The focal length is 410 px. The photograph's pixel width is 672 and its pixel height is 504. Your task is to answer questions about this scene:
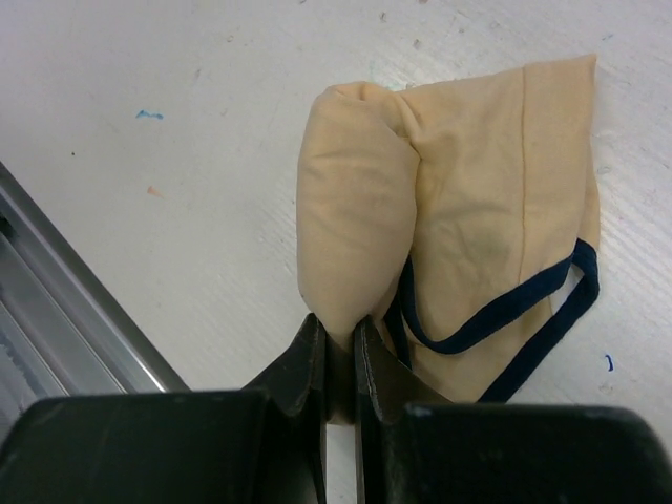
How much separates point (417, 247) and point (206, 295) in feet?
0.316

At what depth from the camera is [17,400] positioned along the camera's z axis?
0.219 m

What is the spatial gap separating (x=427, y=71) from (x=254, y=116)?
0.241 ft

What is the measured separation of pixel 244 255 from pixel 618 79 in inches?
5.84

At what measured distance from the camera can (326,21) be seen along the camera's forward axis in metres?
0.164

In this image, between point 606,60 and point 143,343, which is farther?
point 143,343

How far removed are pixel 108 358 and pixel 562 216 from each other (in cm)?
20.5

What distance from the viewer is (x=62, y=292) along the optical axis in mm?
212

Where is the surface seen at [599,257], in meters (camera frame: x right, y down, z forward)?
(0.081, 0.000, 0.130)

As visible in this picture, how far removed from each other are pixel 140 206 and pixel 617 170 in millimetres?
196

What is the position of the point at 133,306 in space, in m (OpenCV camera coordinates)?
(-0.102, 0.023, 0.198)

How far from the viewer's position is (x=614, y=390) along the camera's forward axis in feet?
0.419

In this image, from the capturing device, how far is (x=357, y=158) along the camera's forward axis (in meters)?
0.125

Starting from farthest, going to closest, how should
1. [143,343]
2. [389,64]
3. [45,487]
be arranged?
1. [143,343]
2. [389,64]
3. [45,487]

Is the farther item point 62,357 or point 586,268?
point 62,357

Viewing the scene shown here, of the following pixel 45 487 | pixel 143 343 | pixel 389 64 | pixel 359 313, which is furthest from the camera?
pixel 143 343

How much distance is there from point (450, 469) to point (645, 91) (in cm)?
14.3

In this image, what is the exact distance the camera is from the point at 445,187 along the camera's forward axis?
139 millimetres

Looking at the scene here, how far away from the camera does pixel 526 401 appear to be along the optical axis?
0.450 feet

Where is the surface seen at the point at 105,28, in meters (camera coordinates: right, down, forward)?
(-0.121, -0.117, 0.207)

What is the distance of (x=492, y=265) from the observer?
13.5cm

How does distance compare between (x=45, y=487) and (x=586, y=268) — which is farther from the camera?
(x=586, y=268)

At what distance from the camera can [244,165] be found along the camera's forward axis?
6.95 inches
